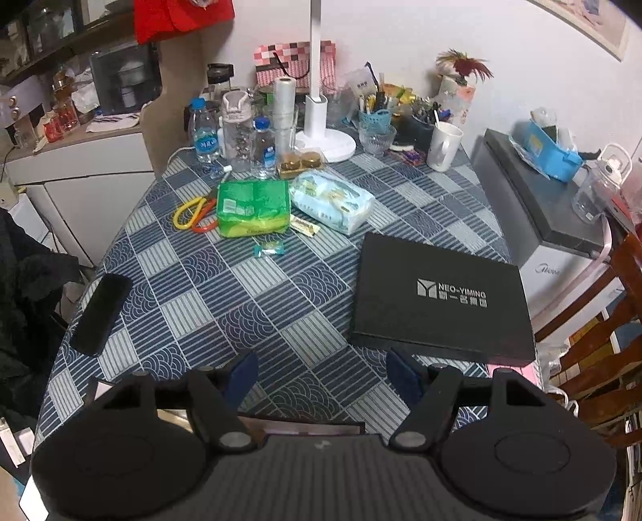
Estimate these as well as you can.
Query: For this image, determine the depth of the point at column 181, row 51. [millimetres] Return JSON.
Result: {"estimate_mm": 653}
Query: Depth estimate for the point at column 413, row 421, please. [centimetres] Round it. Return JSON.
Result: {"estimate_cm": 7}
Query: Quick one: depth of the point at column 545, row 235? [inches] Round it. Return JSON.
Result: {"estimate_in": 23}
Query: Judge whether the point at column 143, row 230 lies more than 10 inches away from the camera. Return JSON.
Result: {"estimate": true}
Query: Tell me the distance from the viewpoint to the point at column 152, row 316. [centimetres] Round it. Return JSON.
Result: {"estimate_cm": 44}
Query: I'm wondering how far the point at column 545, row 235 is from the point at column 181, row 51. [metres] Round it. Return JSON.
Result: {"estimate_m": 1.17}
